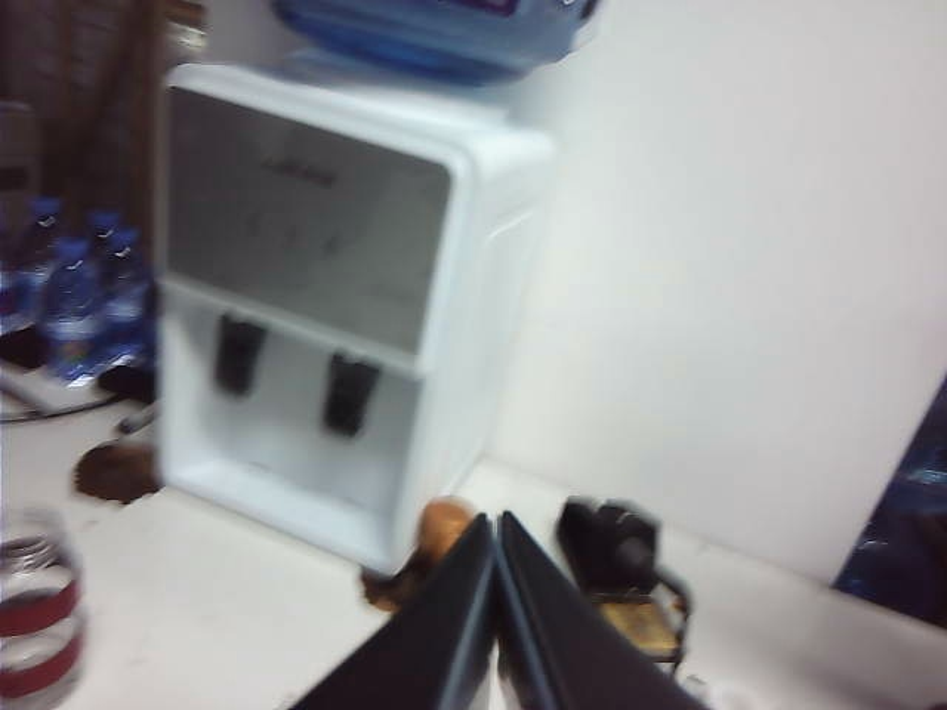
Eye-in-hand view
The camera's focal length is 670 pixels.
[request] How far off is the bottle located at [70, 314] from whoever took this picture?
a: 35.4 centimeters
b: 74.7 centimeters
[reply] b
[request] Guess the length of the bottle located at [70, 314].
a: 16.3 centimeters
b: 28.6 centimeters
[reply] a
